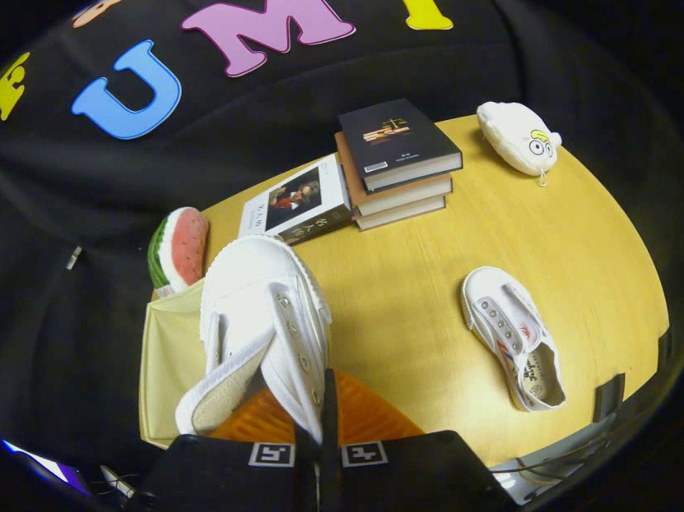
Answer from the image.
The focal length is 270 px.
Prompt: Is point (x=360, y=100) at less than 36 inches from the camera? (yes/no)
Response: Yes.

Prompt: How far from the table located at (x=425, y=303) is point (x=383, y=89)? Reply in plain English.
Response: Point (x=383, y=89) and the table located at (x=425, y=303) are 25.8 inches apart.

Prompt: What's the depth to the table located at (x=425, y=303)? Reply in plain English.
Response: The z-distance from the camera to the table located at (x=425, y=303) is 15.3 inches.

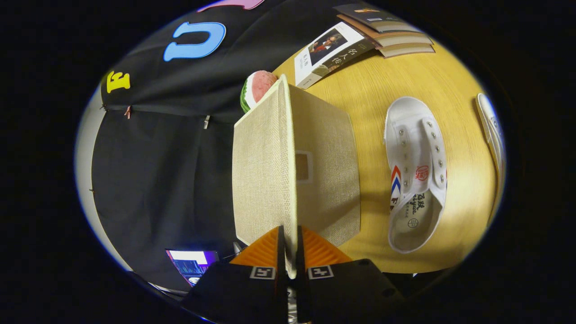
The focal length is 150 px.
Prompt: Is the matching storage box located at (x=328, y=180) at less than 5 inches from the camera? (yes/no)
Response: No.

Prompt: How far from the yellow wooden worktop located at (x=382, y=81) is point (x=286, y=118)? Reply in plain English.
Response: Point (x=286, y=118) and the yellow wooden worktop located at (x=382, y=81) are 9.8 inches apart.

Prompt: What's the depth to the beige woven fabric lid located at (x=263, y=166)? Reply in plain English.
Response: The z-distance from the camera to the beige woven fabric lid located at (x=263, y=166) is 7.2 inches.

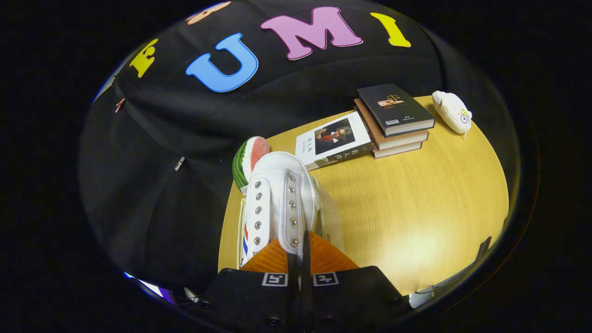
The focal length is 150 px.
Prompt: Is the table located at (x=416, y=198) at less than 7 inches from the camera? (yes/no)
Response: No.

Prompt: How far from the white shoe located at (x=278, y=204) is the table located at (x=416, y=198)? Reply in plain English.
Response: The table located at (x=416, y=198) and the white shoe located at (x=278, y=204) are 14.5 inches apart.

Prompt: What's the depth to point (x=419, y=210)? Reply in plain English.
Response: The z-distance from the camera to point (x=419, y=210) is 11.3 inches.

